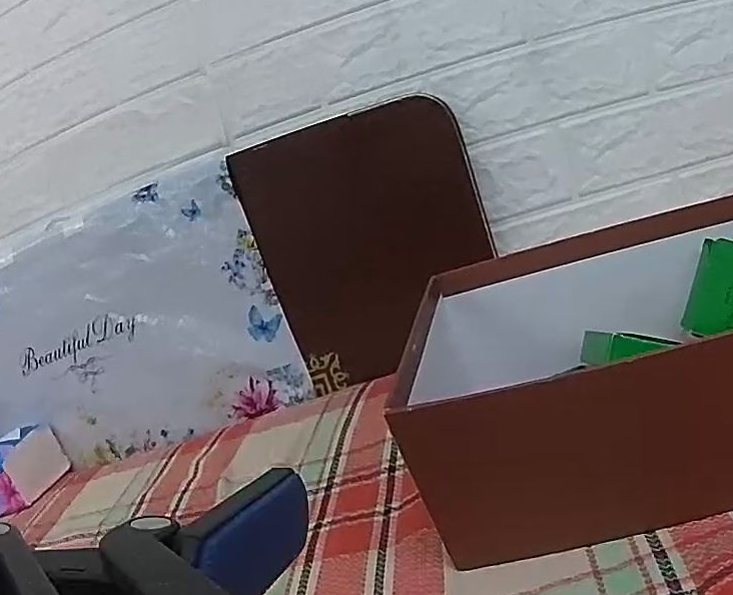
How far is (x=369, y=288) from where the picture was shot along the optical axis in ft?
2.235

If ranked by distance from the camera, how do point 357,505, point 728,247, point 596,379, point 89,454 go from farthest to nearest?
point 89,454
point 357,505
point 728,247
point 596,379

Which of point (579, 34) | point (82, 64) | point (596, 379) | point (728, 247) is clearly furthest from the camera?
point (82, 64)

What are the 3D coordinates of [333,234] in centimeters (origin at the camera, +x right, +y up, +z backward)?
(-3.0, 5.6, -67.5)

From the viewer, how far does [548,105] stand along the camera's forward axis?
63.6cm

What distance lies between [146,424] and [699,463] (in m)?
0.592

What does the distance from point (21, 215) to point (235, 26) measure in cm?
31.3

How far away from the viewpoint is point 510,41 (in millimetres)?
626

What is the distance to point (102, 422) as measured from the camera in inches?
30.31

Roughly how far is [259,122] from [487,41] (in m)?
0.222

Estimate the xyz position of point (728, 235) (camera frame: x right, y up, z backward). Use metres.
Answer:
(0.235, 0.041, -0.445)

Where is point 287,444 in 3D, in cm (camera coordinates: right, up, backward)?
(-6.9, -12.2, -61.9)

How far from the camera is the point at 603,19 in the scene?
606mm

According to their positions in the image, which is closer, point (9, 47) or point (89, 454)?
point (9, 47)

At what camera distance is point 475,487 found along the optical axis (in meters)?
0.351

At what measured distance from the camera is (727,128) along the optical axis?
0.612 meters

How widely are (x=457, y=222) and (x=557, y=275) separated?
0.626 feet

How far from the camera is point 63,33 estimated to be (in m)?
0.691

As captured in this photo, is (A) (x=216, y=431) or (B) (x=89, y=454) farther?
(B) (x=89, y=454)

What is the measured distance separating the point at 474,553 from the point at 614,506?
3.08 inches

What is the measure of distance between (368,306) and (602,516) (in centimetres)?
37.4

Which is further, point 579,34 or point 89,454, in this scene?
point 89,454

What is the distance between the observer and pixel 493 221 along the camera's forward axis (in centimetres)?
67.2
